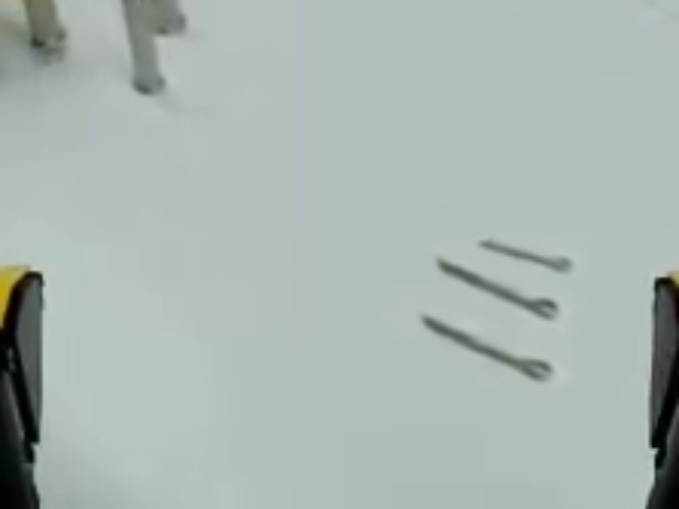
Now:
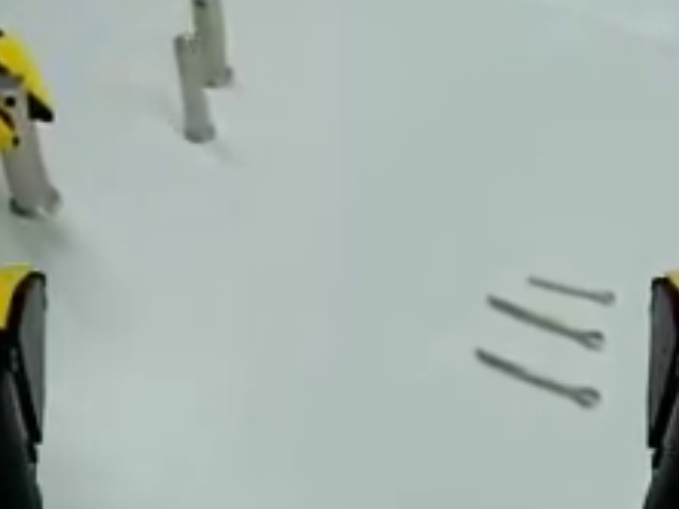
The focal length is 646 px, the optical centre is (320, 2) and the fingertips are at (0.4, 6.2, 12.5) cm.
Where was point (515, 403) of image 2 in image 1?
[468, 374]
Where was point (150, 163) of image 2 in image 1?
[99, 116]
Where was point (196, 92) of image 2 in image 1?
[145, 41]
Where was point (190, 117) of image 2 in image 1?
[139, 67]
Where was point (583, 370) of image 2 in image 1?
[534, 340]
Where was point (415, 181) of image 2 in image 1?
[369, 135]
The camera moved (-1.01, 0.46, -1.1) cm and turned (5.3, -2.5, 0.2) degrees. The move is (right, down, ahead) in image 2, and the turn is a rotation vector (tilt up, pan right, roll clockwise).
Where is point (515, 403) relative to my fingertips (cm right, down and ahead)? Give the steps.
Match in image 1: (468, 374)
Lens distortion: too large to triangulate
Depth ≈ 19.5 cm
Right of the camera ≈ 7.1 cm
Down from the camera ≈ 14.6 cm
From the fingertips = (right, down, depth) − fingertips = (7.1, 14.6, 19.5) − (0.4, 6.2, 12.5) = (6.7, 8.4, 7.0) cm
Would closing now pinch that exact spot? no
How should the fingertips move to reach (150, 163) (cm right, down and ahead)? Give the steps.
Match in image 1: (99, 116)
Lens distortion: too large to triangulate
Depth ≈ 34.4 cm
Right of the camera ≈ -9.5 cm
Down from the camera ≈ 9.0 cm
From the fingertips = (right, down, depth) − fingertips = (-9.5, 9.0, 34.4) − (0.4, 6.2, 12.5) = (-9.9, 2.8, 21.9) cm
Would closing now pinch that exact spot? no
